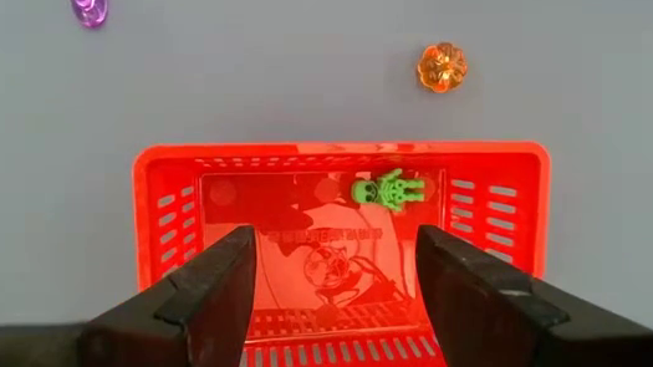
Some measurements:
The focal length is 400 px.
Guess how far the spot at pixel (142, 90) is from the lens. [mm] 182 mm
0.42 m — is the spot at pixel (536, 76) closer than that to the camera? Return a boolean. true
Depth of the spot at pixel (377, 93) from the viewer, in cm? 20.4 cm
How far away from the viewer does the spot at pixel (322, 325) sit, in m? 0.206 m
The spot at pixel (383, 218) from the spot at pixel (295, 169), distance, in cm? 5.3 cm
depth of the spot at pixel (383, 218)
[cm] 20.6 cm
